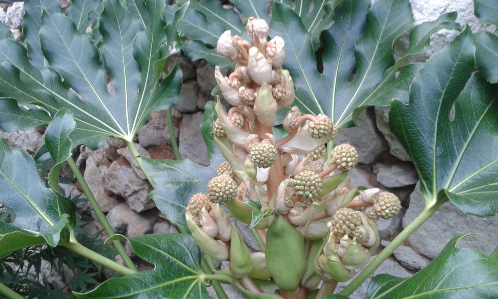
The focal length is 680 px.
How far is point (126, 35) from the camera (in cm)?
80.5
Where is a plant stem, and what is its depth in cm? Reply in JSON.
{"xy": [100, 214], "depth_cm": 83.5}
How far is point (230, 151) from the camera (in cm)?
60.5
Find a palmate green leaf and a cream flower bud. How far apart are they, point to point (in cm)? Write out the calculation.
Palmate green leaf: at (183, 176), depth ≈ 72.7 cm
Cream flower bud: at (265, 106), depth ≈ 56.4 cm
Gap in the image plane ≈ 10.5 cm
Depth gap = 72.7 − 56.4 = 16.3 cm
Distance = √(gap in the image plane² + depth gap²) = √(10.5² + 16.3²) = 19.4 cm
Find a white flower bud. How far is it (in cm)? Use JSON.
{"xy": [227, 88], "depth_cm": 57.4}
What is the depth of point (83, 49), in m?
0.801
